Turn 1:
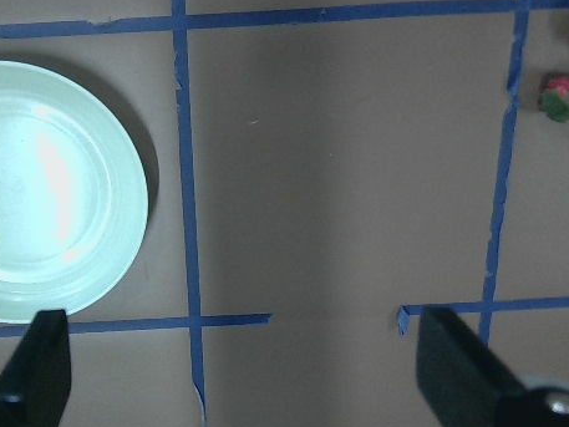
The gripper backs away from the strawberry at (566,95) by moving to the left.
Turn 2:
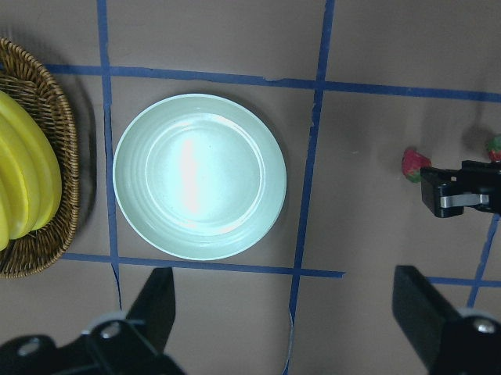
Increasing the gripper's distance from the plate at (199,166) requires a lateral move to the right.
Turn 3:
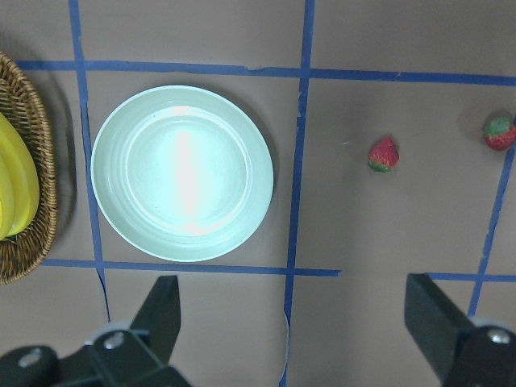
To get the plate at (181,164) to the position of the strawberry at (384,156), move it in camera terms 218 mm right, 7 mm up and 24 mm back.
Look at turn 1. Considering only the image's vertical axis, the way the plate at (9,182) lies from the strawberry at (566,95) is down.
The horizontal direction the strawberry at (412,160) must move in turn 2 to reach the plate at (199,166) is left.
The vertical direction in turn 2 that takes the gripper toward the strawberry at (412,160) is up.
